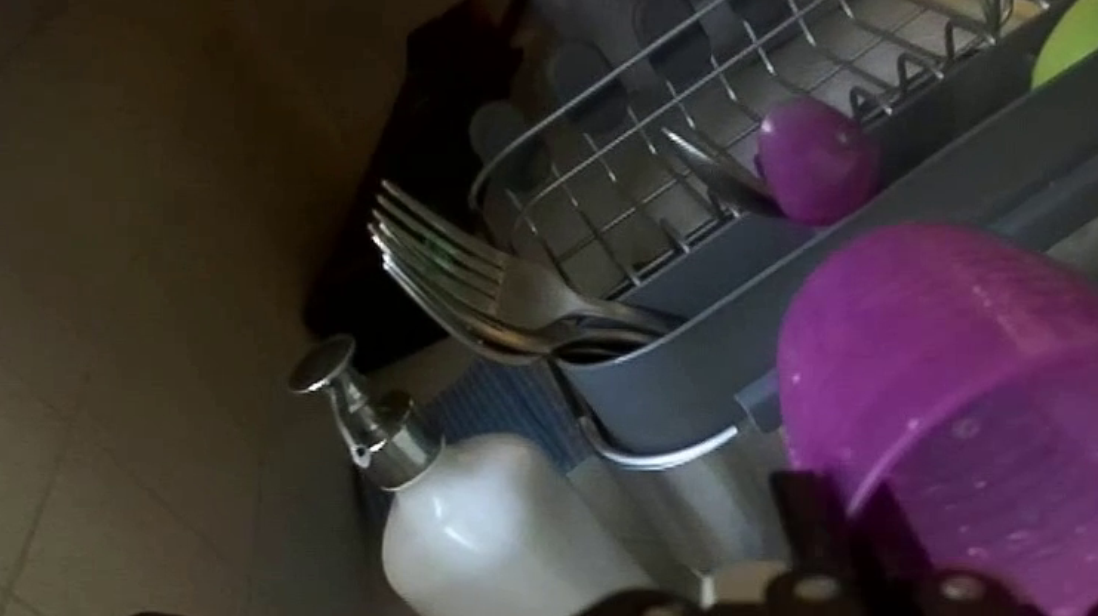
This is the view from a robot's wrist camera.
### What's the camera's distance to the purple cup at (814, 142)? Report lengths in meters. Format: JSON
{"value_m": 0.325}

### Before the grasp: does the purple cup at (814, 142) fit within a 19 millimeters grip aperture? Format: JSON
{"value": false}

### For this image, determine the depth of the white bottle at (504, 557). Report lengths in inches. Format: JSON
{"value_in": 15.3}

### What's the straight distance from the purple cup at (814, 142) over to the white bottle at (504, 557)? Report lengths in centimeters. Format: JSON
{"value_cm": 17.7}

